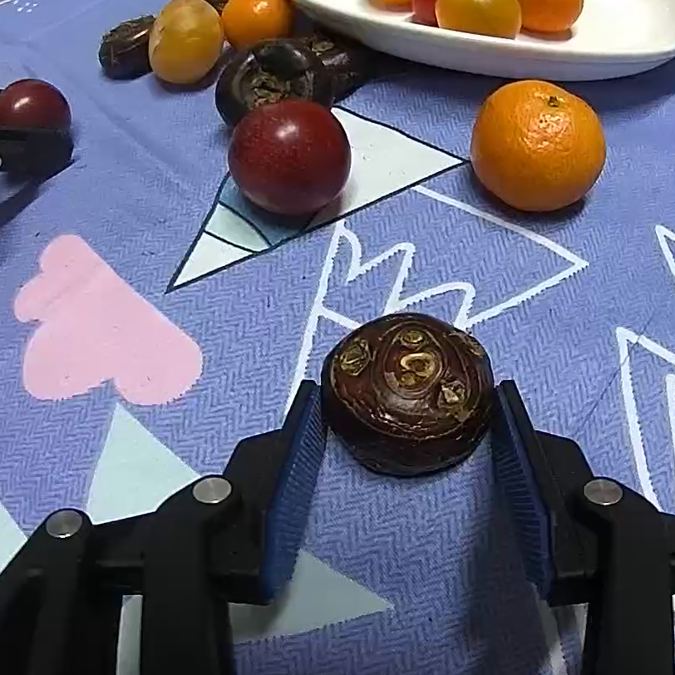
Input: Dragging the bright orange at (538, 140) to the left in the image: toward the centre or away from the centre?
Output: toward the centre
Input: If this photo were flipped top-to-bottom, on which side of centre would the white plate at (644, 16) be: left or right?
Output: right
